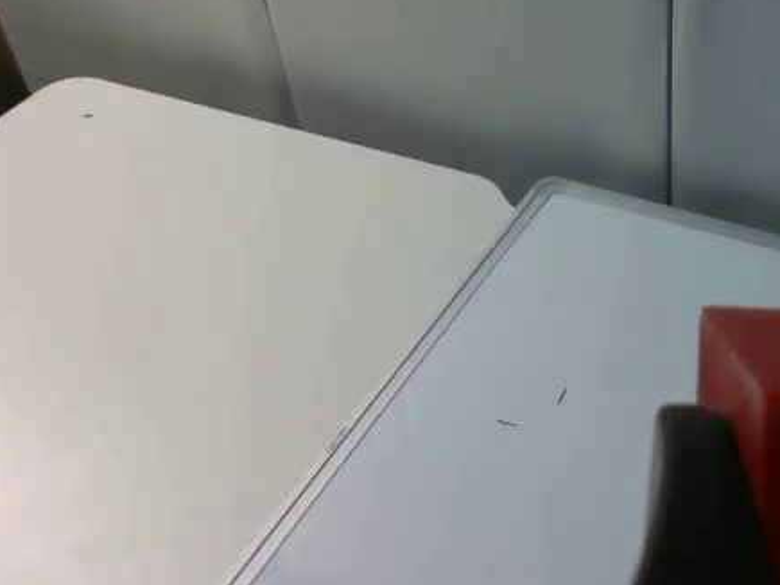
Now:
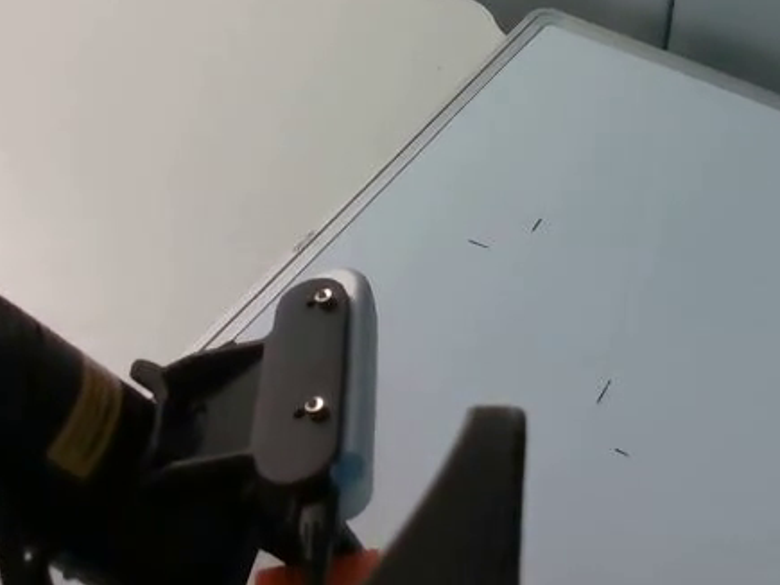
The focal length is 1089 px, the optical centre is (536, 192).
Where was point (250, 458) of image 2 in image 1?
moved
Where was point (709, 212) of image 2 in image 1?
hidden
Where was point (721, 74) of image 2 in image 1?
[726, 222]
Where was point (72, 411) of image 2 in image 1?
moved
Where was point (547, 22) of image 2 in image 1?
[553, 191]
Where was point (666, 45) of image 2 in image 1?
[669, 199]
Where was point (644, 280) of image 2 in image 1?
hidden
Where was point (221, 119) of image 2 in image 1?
[247, 325]
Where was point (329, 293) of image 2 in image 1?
moved
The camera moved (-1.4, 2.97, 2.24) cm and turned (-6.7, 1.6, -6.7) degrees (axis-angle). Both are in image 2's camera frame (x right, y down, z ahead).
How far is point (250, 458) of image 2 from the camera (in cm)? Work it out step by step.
Same point in image 1: it moved, so can't triangulate
Estimated depth ~ 33.8 cm
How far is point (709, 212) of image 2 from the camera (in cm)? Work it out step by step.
Same point in image 1: hidden, so can't triangulate
Estimated depth ~ 72.1 cm
